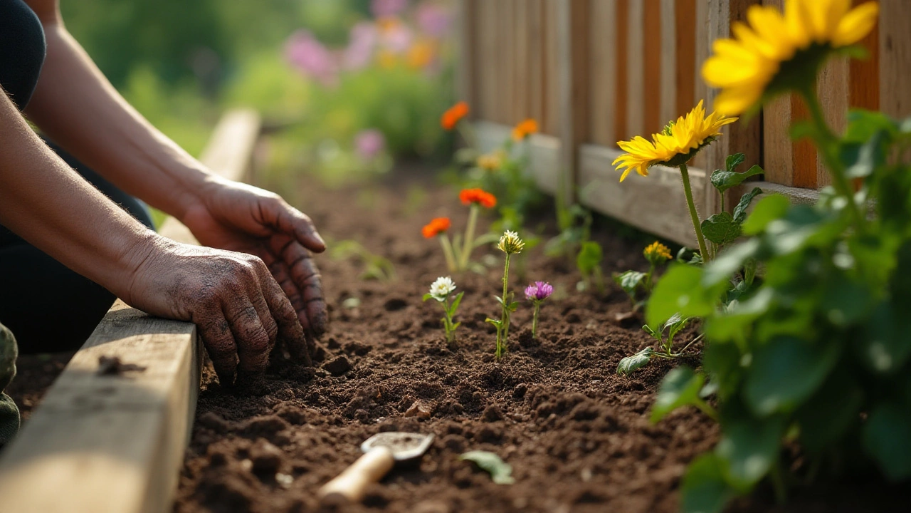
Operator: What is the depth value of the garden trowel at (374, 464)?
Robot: Around 36.3 inches.
